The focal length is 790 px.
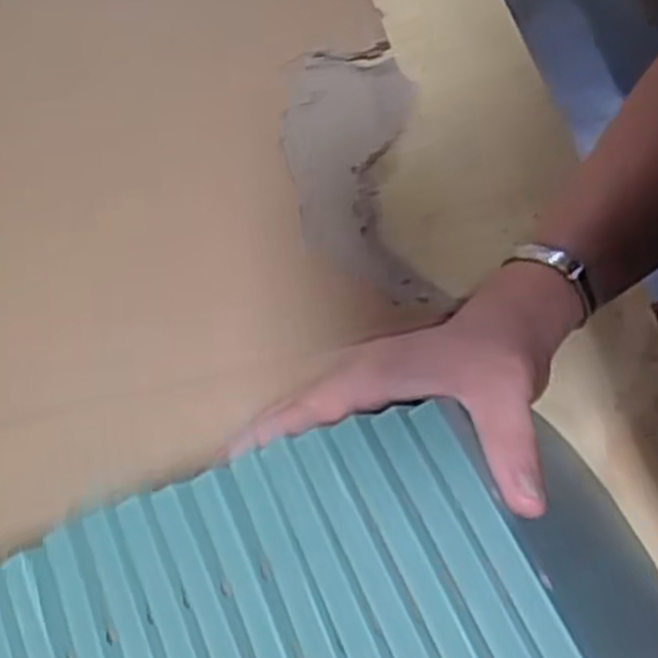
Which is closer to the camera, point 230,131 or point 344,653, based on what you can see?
point 344,653

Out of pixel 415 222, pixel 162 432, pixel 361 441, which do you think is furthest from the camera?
pixel 415 222

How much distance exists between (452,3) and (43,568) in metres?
0.45

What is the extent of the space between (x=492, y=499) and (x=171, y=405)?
8.12 inches

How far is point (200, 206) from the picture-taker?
487mm

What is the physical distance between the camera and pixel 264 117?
506 mm

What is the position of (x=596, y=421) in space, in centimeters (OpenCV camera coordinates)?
(14.3, 4.7, 48.1)

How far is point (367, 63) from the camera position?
0.53 m

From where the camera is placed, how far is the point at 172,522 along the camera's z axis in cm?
30.6

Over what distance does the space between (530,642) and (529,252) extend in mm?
178

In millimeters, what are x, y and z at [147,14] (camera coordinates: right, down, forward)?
(-210, -367, 867)

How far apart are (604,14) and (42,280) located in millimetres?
1417

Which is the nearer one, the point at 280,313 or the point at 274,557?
the point at 274,557

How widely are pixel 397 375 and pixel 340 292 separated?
0.13 meters

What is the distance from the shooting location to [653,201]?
0.40 meters

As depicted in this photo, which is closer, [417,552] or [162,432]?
[417,552]

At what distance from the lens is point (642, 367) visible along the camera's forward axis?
0.49 metres

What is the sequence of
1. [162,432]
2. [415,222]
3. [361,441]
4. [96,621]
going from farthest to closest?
[415,222]
[162,432]
[361,441]
[96,621]

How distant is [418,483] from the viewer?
322 millimetres

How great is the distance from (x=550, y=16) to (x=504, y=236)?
1.27m

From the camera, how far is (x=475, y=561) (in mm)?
314

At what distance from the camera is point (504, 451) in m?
0.33

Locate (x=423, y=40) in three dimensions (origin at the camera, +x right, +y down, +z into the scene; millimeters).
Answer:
(64, -199, 541)
